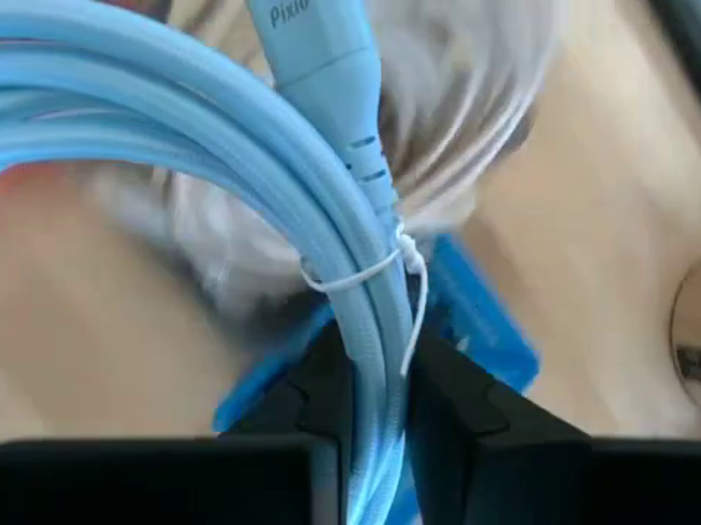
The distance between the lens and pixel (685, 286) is 39.6 cm.
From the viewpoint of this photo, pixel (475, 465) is 6.2 cm away.
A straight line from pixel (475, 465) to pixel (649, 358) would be 39.5 cm long.
